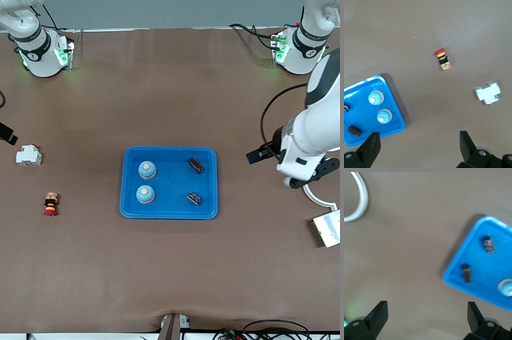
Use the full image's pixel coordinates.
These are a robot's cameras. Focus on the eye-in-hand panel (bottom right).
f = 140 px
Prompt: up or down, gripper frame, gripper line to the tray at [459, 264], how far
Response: 0.011 metres up in the wrist view.

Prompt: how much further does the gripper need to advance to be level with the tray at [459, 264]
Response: Approx. 0.317 metres.

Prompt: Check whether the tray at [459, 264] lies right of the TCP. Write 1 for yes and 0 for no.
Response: 1

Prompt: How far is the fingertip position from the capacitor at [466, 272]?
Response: roughly 0.318 metres

